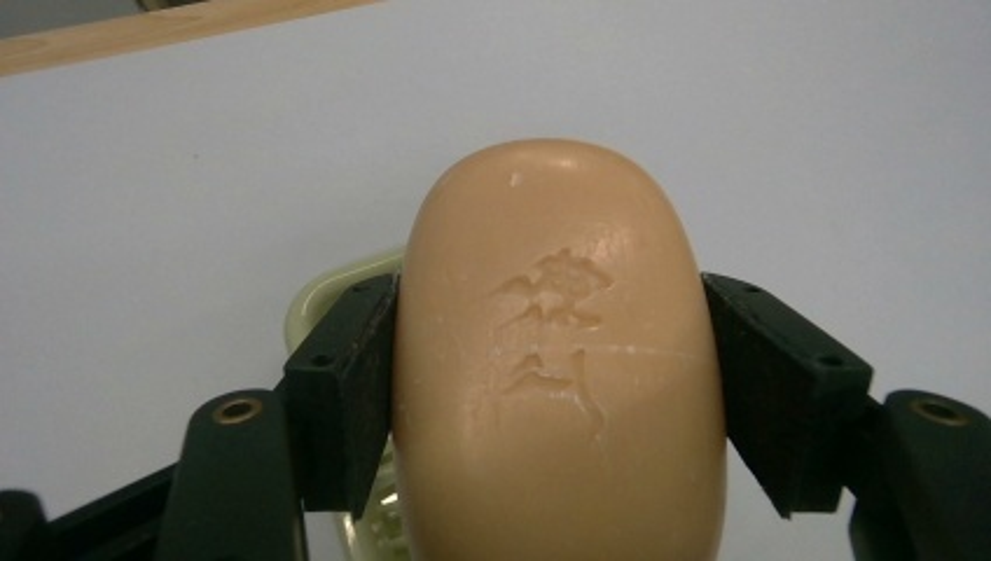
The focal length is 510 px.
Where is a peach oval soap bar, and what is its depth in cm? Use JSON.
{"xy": [559, 435], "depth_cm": 6.7}
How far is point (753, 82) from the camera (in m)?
0.28
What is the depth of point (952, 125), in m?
0.27
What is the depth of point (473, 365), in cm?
7.1
